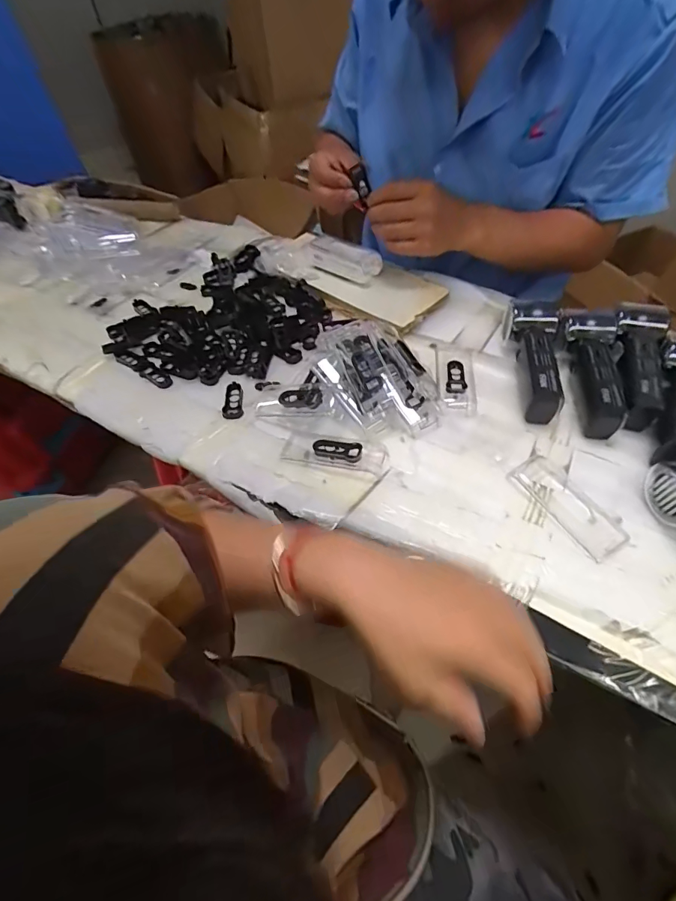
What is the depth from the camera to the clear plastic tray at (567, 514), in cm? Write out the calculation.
Edges: (523, 462), (616, 551)
True size parallel to the image plane ≈ 11.9 cm
Apparent size = √((616 − 523)² + (551 − 462)²) = 129 px
Focal length ≈ 420 px
Distance from the camera = focal length × true size / apparent size = 420 × 11.9 / 129 = 38.7 cm
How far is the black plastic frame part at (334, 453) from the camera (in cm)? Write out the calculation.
Edges: (312, 448), (362, 453)
True size parallel to the image plane ≈ 5.1 cm
Apparent size = √((362 − 312)² + (453 − 448)²) = 50 px
Distance from the camera = focal length × true size / apparent size = 420 × 5.1 / 50 = 42.8 cm
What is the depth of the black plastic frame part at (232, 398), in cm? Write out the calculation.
Edges: (233, 381), (234, 420)
True size parallel to the image plane ≈ 4.4 cm
Apparent size = √((234 − 233)² + (420 − 381)²) = 39 px
Distance from the camera = focal length × true size / apparent size = 420 × 4.4 / 39 = 47.4 cm
